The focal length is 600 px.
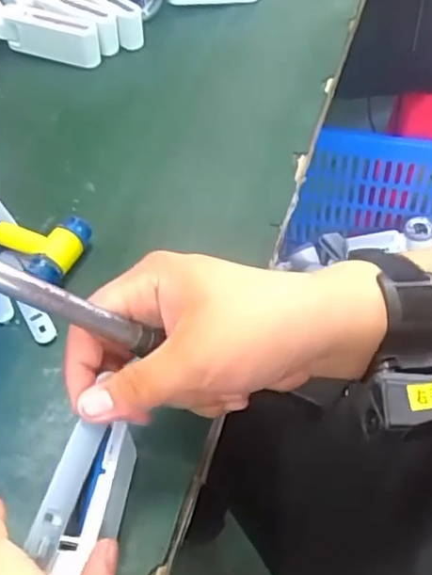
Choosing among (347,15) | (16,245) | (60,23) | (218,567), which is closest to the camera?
(16,245)

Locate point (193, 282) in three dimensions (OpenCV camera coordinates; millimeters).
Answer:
(-11, -2, 292)

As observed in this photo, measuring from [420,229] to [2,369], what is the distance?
932mm

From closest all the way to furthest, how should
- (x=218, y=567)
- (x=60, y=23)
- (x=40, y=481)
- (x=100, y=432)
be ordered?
1. (x=100, y=432)
2. (x=40, y=481)
3. (x=60, y=23)
4. (x=218, y=567)

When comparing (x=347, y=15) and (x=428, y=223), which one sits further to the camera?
(x=428, y=223)

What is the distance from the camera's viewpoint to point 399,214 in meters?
1.150

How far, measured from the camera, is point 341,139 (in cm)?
106.0

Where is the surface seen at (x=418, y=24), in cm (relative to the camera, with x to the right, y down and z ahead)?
(33.9, -44.0, 102.8)

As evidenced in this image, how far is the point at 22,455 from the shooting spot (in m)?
0.351

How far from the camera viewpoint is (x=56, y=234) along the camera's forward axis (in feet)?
1.433

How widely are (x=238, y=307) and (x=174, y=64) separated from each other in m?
0.424

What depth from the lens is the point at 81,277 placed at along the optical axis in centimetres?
44.5

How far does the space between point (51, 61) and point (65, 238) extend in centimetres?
27.1

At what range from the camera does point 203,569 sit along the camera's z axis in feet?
3.445

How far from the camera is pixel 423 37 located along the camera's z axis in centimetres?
105.4

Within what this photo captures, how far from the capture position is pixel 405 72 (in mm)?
1100

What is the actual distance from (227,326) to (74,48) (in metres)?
0.438

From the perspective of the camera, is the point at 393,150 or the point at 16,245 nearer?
the point at 16,245

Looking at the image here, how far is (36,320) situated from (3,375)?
45 millimetres

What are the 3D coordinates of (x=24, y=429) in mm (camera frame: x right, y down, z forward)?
(-117, 87, 364)

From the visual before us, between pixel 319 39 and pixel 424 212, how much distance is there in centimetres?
58.0

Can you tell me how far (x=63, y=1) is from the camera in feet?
2.029
